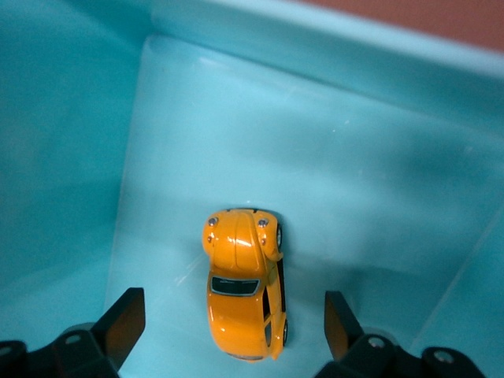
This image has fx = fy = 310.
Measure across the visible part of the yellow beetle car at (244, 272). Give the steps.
Physical size ~ 9.4 cm
Opposite edges: (240, 209), (250, 361)
Size in pixels = sqrt((250 - 240)**2 + (361 - 209)**2) = 152 px
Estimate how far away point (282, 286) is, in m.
0.202
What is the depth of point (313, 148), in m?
0.177
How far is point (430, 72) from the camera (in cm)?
9.1
